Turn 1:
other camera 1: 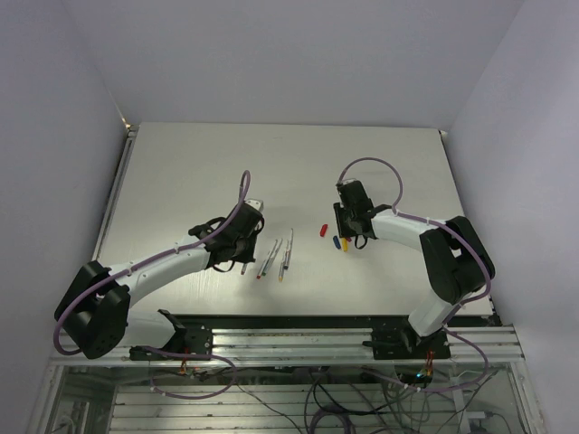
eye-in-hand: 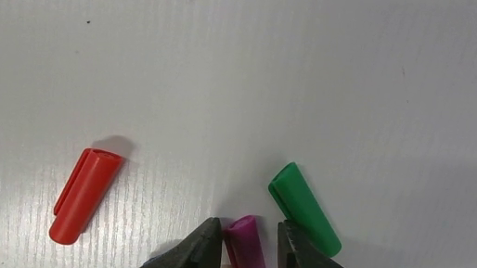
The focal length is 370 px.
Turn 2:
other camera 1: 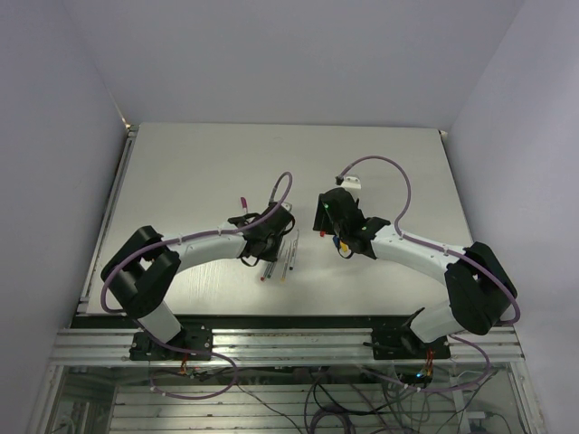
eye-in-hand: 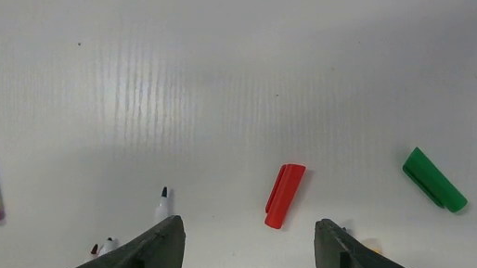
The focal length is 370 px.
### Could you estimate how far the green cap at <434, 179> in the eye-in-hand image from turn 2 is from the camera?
205 millimeters

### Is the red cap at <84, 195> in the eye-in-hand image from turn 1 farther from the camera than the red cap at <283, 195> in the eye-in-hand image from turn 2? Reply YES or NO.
NO

